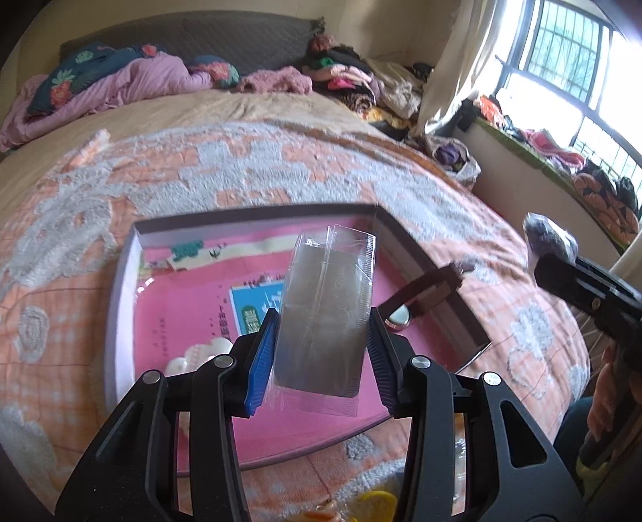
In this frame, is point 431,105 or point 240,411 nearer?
point 240,411

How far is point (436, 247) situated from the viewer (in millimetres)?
332

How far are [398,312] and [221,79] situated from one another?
1.401 metres

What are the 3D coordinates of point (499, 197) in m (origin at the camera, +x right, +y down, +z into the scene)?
(1.255, -0.406, 1.368)

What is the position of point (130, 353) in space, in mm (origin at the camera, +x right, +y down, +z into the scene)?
(-148, 76, 139)

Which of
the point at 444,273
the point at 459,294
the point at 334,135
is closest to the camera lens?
the point at 444,273

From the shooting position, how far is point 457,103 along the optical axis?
1.314 m

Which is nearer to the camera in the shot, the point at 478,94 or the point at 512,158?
the point at 512,158

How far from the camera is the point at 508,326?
0.813ft

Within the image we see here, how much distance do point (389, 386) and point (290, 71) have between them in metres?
1.606

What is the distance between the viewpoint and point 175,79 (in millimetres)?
839

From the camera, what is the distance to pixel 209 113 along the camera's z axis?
2.140 ft

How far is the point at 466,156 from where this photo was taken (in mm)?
1308

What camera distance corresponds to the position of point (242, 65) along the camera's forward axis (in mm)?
1311

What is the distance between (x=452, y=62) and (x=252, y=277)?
6.222 feet

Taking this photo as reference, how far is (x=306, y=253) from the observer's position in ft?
0.393

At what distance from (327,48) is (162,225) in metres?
1.874

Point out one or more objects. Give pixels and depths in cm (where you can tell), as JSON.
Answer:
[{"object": "grey card", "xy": [327, 317], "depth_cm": 10.4}, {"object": "open pink-lined box", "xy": [124, 289], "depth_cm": 16.0}, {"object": "brown watch", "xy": [425, 293]}, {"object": "blue card", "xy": [253, 305], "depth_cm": 20.4}]
